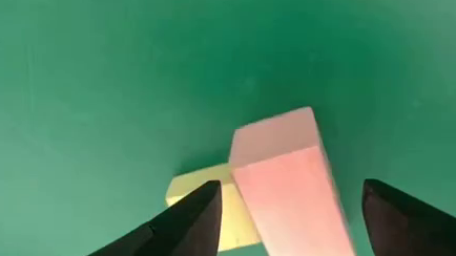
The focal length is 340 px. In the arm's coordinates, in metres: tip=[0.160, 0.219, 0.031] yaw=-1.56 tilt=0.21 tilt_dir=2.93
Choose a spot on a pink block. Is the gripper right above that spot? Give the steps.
Pink block: pixel (290, 199)
Spot straight below the gripper: (289, 191)
Offset right in the picture ≈ 0.000 m
Offset up in the picture ≈ 0.001 m
Picture right, in the arm's axes = (cos(yaw), sin(yaw)) = (cos(-1.56), sin(-1.56)) = (0.011, -1.000)
Picture up, in the arm's axes = (-sin(yaw), cos(yaw)) = (1.000, 0.011)
Move = offset right × picture right + offset up × picture up = 0.000 × (0.011, -1.000) + 0.001 × (1.000, 0.011) = (0.001, 0.000) m
New position = tip + move = (0.160, 0.219) + (0.001, 0.000) = (0.161, 0.219) m
Distance to move = √(0.001² + 0.000²) = 0.001 m
Lined up (within 0.02 m)? 0.001 < 0.02, so yes
